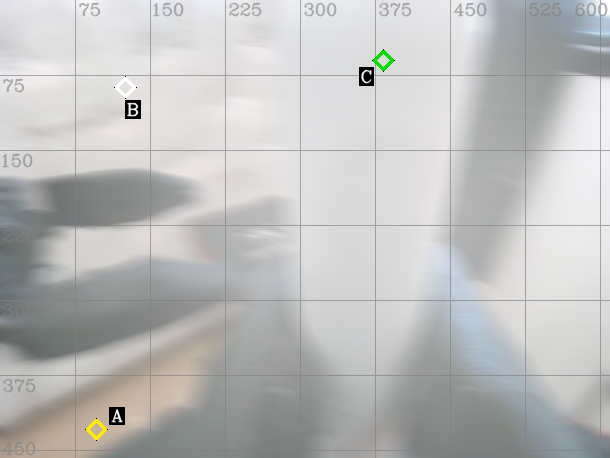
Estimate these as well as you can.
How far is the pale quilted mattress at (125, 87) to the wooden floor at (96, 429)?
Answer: 77 cm
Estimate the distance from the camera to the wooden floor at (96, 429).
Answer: 89 cm
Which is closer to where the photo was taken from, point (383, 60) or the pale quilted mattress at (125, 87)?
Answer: Point (383, 60)
